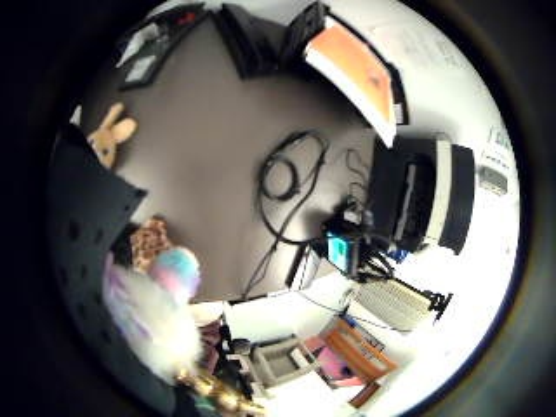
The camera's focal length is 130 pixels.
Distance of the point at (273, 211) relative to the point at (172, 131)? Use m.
0.23 meters.
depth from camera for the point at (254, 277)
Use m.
0.22 meters.
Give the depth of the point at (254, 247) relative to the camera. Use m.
0.26 meters.
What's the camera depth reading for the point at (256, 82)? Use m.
0.19 meters.
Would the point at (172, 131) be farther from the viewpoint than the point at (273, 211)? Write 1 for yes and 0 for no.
0
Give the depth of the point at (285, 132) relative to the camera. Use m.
0.24 meters.
